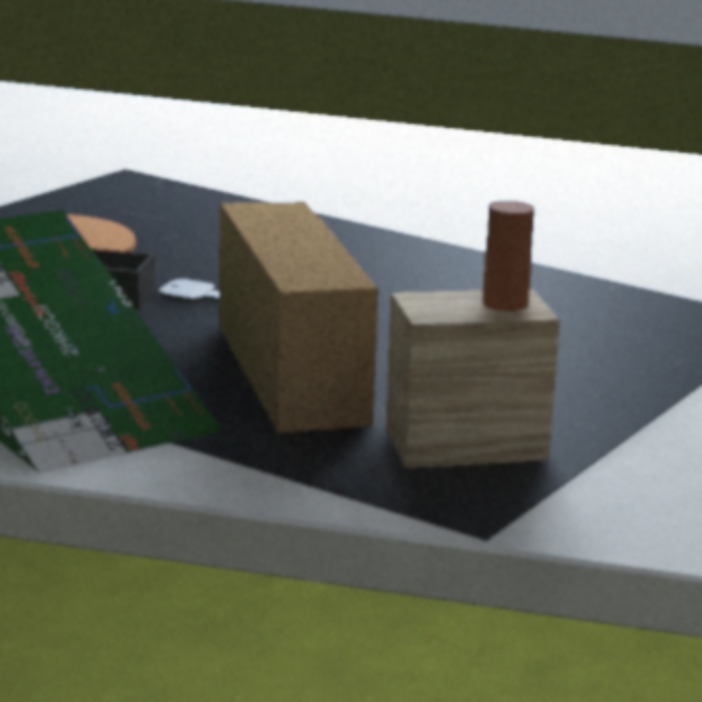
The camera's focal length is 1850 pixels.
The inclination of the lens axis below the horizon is 21°.
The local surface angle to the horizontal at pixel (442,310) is 0°.
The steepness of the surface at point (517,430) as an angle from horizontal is 90°.
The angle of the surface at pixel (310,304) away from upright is 0°.
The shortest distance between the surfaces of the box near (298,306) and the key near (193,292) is 3.4 cm.
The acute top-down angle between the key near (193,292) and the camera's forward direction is 68°.
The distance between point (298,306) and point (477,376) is 9.1 cm.
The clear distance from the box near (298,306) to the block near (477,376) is 0.7 cm.
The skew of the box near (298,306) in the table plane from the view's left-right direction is 75°.
